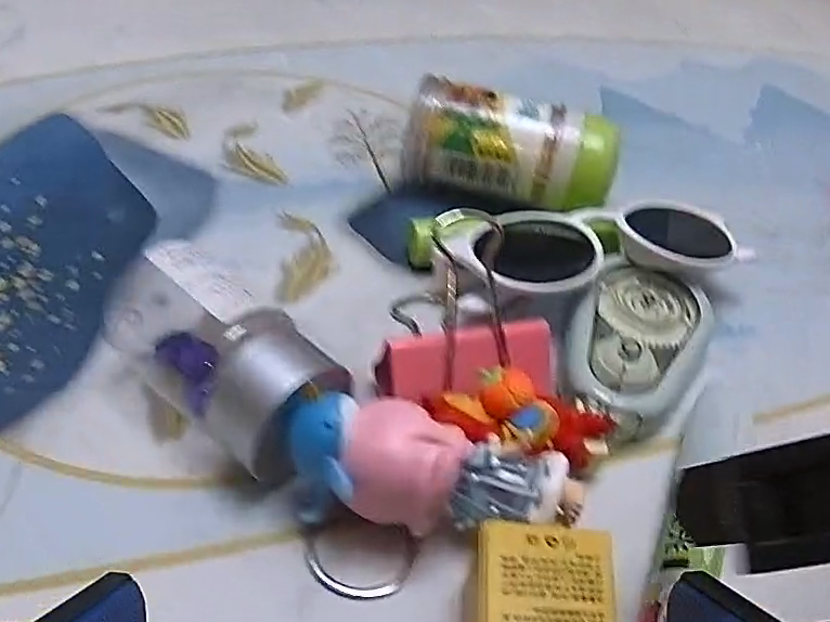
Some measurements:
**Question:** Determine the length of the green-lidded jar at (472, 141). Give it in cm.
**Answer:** 8.0 centimeters.

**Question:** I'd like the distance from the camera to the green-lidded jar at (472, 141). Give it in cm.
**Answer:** Maybe 29.6 centimeters.

